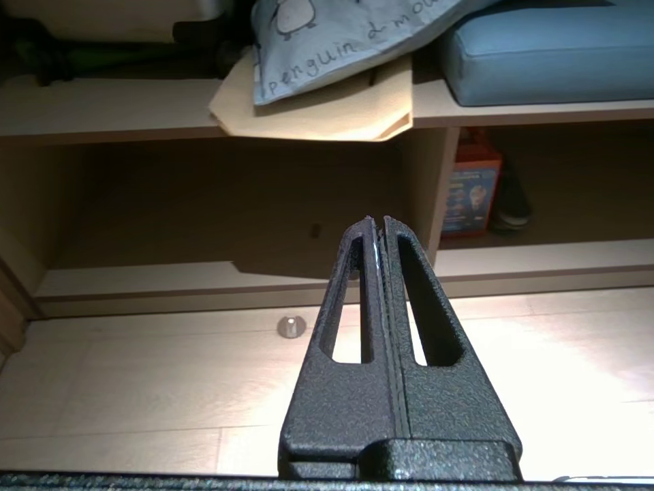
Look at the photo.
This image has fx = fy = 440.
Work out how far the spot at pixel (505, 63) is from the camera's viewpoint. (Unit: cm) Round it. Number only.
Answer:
61
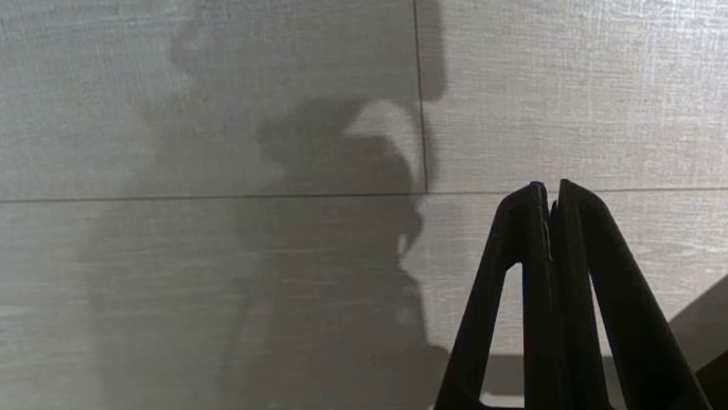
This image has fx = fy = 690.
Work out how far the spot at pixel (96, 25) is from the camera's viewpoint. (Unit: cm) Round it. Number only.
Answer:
45
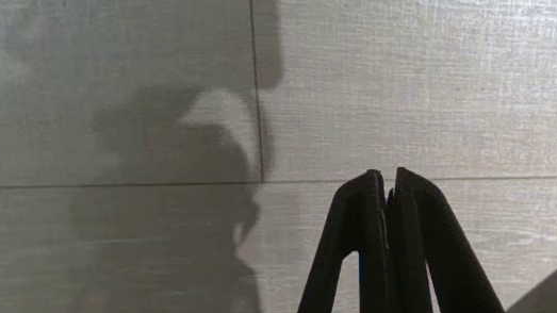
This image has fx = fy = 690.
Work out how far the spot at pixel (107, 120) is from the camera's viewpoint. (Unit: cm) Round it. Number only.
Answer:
45
